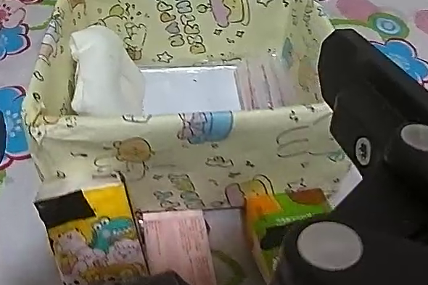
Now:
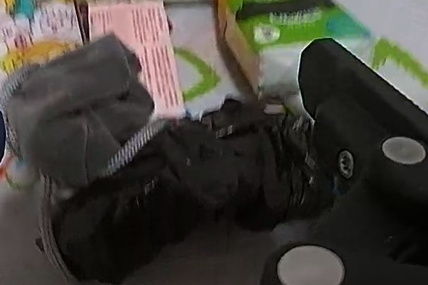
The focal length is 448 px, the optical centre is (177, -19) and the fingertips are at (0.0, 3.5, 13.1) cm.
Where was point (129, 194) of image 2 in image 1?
out of view
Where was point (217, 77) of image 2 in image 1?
[244, 274]
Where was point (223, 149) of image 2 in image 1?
out of view
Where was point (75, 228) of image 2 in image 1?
out of view
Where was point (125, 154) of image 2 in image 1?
out of view
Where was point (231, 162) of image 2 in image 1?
out of view
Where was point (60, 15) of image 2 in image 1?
[128, 247]
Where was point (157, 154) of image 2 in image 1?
out of view
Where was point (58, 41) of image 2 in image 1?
[126, 264]
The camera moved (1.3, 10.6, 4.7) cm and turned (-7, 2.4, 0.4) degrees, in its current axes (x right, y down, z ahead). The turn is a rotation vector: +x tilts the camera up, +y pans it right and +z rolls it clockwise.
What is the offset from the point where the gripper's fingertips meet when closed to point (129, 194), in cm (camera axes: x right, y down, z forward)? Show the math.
Same point in image 1: out of view, so can't triangulate
Depth by eye ≈ 12.2 cm
Right of the camera ≈ -1.4 cm
Down from the camera ≈ 6.4 cm
Offset = (right, down, depth) - fingertips = (-1.4, 6.4, 12.2) - (0.0, 3.5, 13.1) = (-1.4, 2.9, -0.9) cm
Between the fingers? no
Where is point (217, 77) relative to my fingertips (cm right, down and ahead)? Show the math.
Same point in image 1: (244, 274)
Lens distortion: too large to triangulate
Depth by eye ≈ 20.5 cm
Right of the camera = (x - centre x) · depth / focal length = (217 - 177) · 20.5 / 448 = 1.8 cm
Down from the camera = (y - centre y) · depth / focal length = (77 - (-19)) · 20.5 / 448 = 4.4 cm
Offset = (right, down, depth) - fingertips = (1.8, 4.4, 20.5) - (0.0, 3.5, 13.1) = (1.8, 0.9, 7.4) cm
Between the fingers? no
